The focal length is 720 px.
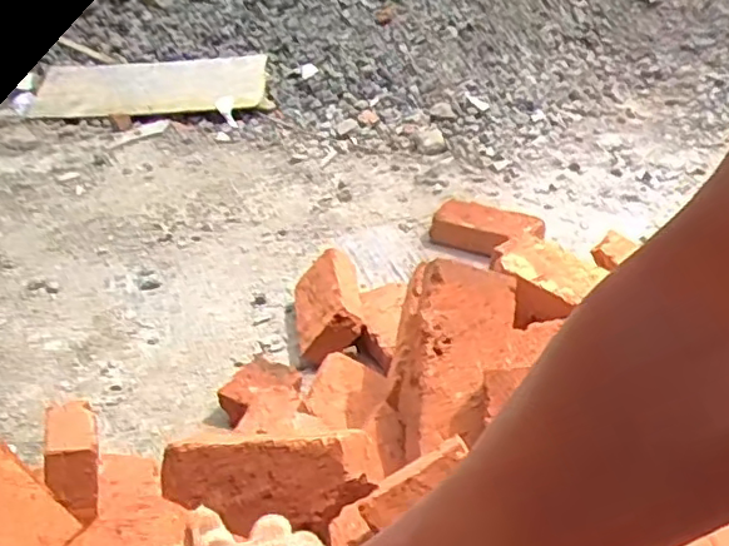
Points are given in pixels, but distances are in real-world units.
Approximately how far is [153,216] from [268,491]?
2.790 feet

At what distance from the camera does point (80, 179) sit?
52.35 inches

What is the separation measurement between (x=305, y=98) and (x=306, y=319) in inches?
29.03

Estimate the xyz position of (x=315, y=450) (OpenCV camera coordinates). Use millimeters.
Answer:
(-36, 128, 523)

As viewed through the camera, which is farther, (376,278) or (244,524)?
(376,278)

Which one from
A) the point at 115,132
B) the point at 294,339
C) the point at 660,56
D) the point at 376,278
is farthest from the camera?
the point at 660,56

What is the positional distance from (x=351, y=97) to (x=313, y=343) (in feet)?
2.658

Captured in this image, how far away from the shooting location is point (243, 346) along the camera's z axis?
1.057 m

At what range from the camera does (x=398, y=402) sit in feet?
2.607

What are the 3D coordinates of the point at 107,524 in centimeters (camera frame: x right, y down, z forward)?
(-17.8, 17.4, 50.2)

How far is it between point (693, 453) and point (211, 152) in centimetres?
130.0

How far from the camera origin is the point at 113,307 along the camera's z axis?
1096 millimetres

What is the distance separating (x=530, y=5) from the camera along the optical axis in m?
2.159

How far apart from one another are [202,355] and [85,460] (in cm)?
37.3

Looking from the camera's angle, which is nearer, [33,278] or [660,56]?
[33,278]

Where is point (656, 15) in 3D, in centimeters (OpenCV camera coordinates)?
(89.3, -78.6, 221.1)

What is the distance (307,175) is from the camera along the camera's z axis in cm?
147.9

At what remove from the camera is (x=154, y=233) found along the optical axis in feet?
4.131

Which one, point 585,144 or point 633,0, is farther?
point 633,0

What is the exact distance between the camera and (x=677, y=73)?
209.7cm

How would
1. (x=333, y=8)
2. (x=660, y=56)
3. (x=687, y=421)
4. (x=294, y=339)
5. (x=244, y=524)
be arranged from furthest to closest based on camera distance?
(x=660, y=56)
(x=333, y=8)
(x=294, y=339)
(x=244, y=524)
(x=687, y=421)

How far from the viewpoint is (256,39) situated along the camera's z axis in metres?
1.576

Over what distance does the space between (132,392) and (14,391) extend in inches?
5.56
